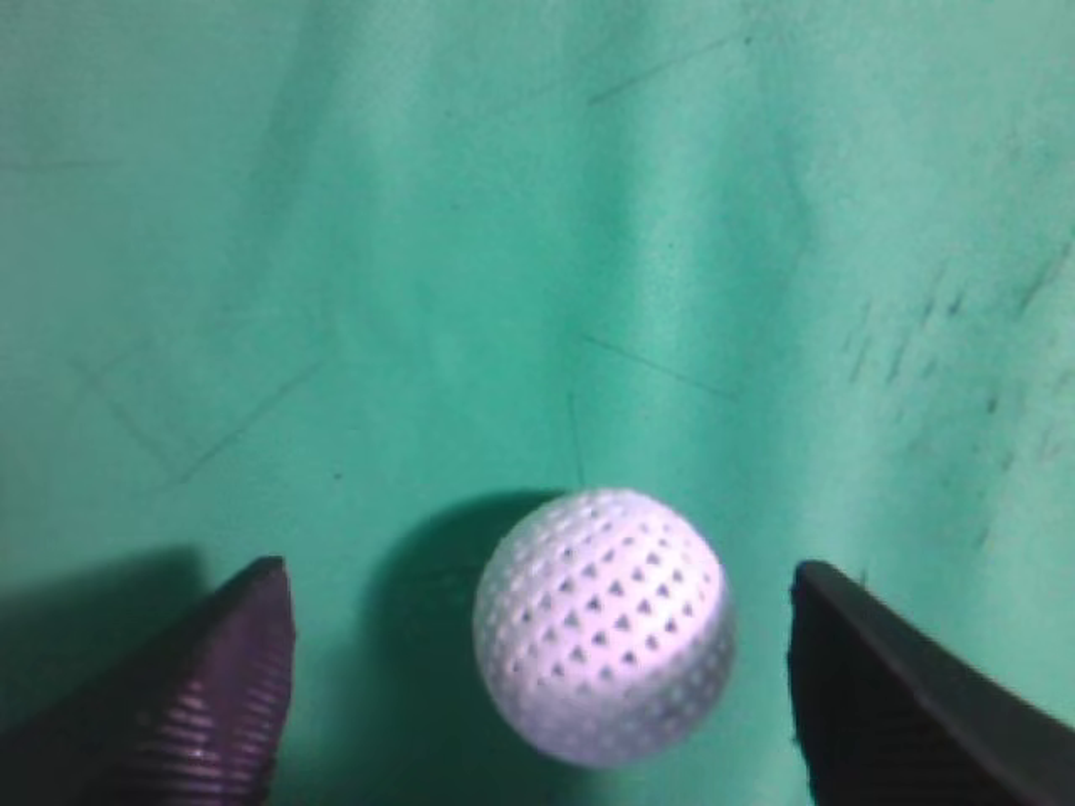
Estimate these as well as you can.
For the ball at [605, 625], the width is 38 mm.
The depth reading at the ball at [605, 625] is 114 mm.
